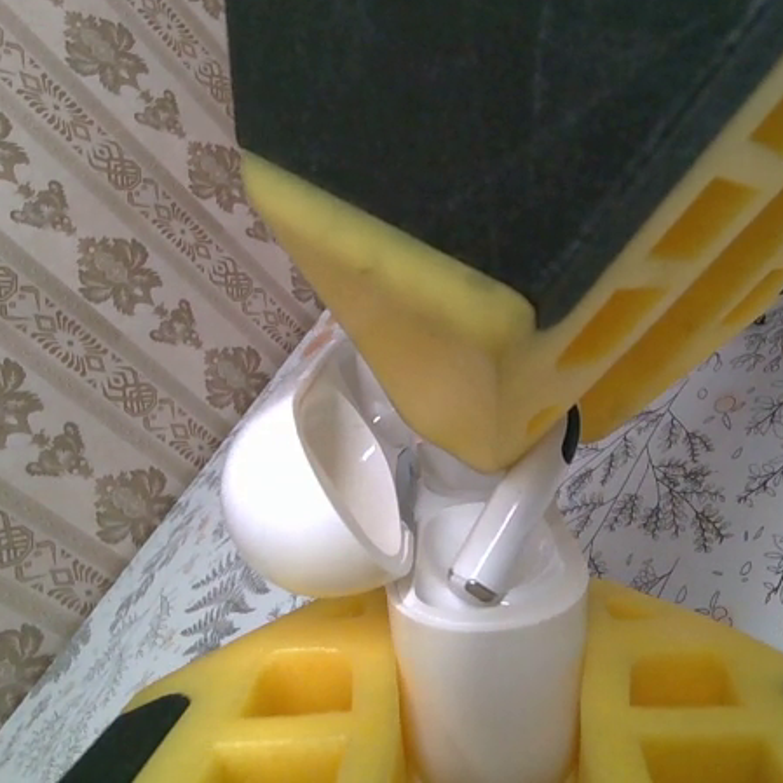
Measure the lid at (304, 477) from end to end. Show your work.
Actual size ≈ 2.1 cm
Edge pixels: (278, 396), (342, 595)
Size in the image = √((342 − 278)² + (595 − 396)²) = 209 px
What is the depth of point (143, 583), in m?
0.498
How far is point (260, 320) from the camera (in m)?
0.660
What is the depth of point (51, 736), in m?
0.422
